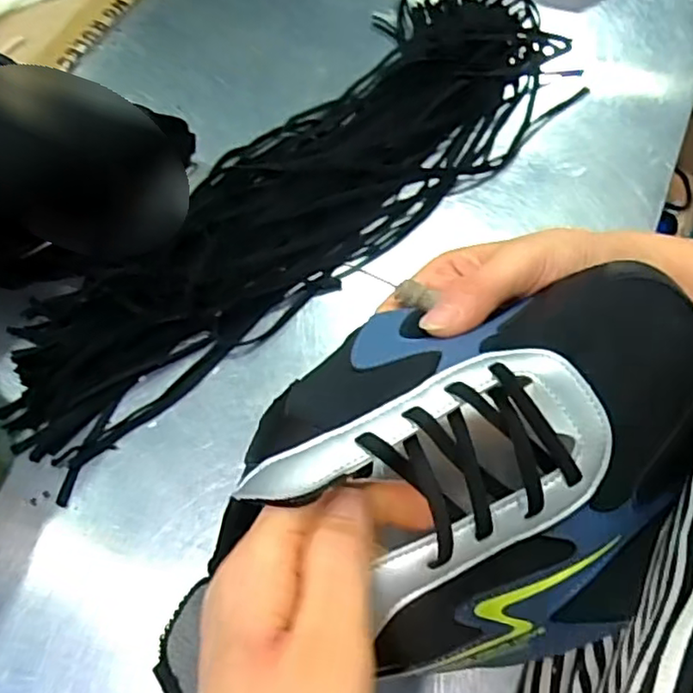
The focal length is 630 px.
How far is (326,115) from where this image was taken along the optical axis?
19.42 inches

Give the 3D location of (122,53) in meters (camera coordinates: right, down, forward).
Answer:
(-0.198, -0.259, 0.559)

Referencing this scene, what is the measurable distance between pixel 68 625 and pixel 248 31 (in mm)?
484

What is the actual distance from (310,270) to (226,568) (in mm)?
268

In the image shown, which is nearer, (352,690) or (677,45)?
(352,690)

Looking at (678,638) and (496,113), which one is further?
(496,113)

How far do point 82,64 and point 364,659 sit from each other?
0.551 metres

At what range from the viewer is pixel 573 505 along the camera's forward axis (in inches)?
8.87

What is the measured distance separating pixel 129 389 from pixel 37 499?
85 millimetres

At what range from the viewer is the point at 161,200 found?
482 mm

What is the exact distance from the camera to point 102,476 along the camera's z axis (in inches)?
15.49

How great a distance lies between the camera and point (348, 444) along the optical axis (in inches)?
8.77

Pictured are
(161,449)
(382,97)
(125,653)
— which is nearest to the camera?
(125,653)

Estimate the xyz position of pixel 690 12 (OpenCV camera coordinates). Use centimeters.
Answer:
(30.8, -29.9, 55.2)

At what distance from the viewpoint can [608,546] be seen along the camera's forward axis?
228 millimetres

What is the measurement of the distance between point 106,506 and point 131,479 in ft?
0.069

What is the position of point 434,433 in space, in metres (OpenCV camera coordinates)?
(0.032, 0.032, 0.227)

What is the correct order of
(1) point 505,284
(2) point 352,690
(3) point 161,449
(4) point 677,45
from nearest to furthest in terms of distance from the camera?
(2) point 352,690
(1) point 505,284
(3) point 161,449
(4) point 677,45

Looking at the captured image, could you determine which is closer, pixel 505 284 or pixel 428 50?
pixel 505 284

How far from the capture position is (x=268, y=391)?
0.411 metres

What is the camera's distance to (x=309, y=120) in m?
0.493

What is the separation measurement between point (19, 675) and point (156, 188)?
32.7 centimetres

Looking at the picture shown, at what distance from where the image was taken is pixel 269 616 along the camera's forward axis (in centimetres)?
18.7
